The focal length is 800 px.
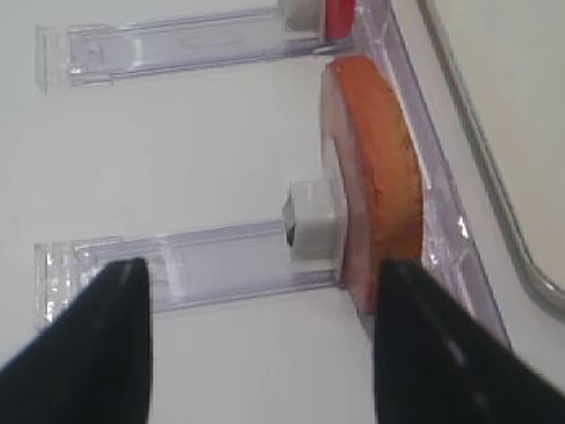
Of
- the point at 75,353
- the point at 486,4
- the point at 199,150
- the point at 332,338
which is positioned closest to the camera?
the point at 75,353

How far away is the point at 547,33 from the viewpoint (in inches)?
14.74

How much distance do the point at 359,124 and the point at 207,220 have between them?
0.09 m

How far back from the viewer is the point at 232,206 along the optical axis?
321 millimetres

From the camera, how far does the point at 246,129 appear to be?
33.8 cm

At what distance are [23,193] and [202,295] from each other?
8.8cm

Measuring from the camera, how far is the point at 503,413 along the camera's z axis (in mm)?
80

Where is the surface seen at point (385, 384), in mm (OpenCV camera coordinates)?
(14, 23, 115)

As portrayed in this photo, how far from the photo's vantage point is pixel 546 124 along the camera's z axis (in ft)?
1.15

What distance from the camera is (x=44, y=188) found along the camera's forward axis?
32.5 centimetres

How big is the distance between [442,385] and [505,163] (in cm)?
26.6

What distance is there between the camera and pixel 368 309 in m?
0.28

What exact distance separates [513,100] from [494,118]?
0.046ft

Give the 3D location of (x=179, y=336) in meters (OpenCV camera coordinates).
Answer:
(-0.037, 0.044, 0.296)

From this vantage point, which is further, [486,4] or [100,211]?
[486,4]

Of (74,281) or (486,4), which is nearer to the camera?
(74,281)

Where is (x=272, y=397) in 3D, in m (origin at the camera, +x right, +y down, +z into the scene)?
(-0.004, 0.063, 0.285)

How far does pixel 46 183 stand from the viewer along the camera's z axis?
326mm

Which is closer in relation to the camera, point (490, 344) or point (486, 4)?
point (490, 344)

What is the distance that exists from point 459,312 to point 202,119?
0.25m

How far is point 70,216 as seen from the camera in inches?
12.56

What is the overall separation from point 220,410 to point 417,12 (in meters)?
0.21

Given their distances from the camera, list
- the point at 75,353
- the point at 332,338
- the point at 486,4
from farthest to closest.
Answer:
the point at 486,4
the point at 332,338
the point at 75,353
